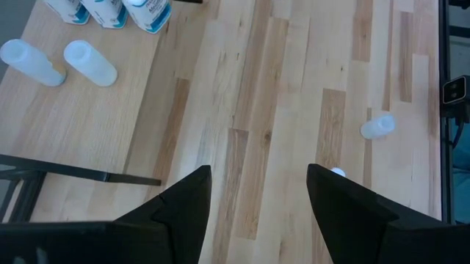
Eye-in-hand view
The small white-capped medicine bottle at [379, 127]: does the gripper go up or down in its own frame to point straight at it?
Down.
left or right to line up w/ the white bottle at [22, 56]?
Left.
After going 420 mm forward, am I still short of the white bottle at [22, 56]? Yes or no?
No.
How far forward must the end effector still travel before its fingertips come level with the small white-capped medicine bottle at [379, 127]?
28.7 cm.
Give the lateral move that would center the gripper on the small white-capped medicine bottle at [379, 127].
Right: 23.0 cm.
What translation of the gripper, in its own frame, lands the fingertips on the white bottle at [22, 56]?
Left: 25.2 cm, up: 4.8 cm and forward: 18.1 cm.
